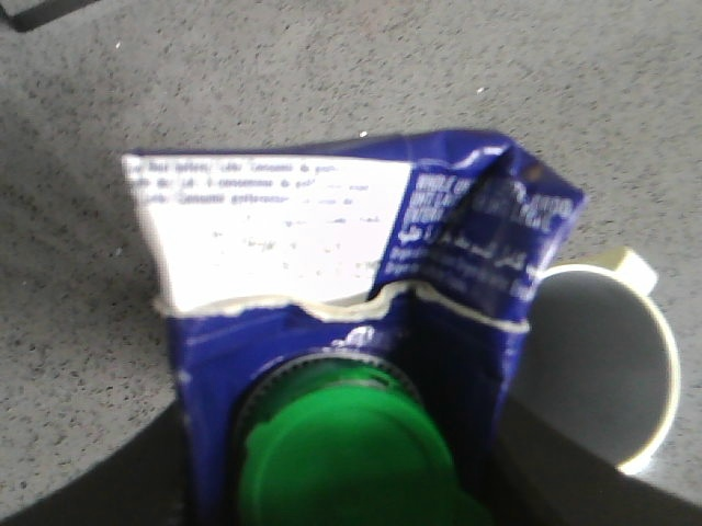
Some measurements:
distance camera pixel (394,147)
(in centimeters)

7.1 centimeters.

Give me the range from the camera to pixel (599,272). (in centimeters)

23.6 centimeters.

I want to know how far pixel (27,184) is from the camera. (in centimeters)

29.1 centimeters.

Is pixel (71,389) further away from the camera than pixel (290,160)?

Yes.

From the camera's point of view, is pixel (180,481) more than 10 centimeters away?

No.

